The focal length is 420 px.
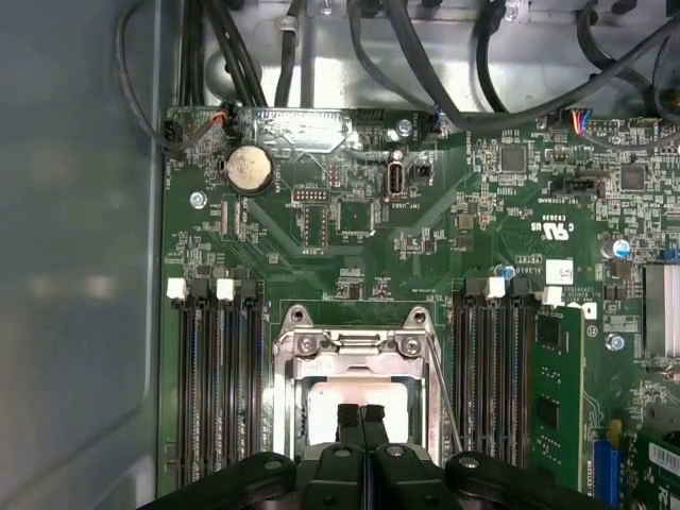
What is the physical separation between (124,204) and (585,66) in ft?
0.750

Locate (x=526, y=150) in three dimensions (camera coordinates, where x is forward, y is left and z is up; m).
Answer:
(0.198, -0.089, 0.052)

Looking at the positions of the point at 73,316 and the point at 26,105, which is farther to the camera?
the point at 73,316

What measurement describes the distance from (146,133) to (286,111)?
0.205 feet

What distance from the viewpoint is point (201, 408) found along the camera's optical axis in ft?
0.619

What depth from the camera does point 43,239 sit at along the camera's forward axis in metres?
0.113

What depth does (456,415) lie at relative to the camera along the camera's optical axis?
19.2 cm

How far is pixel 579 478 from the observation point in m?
0.160

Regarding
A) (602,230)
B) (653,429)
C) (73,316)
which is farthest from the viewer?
(602,230)

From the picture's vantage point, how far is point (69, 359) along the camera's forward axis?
12.9cm

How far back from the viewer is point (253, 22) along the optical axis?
8.42 inches

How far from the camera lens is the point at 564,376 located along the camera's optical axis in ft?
0.552

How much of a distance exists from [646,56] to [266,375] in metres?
0.233

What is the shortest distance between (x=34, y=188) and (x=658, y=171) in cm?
25.0

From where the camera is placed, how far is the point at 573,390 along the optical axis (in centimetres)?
16.4

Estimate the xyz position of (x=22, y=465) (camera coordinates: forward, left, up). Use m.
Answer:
(0.109, 0.082, -0.054)

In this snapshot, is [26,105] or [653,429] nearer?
[26,105]
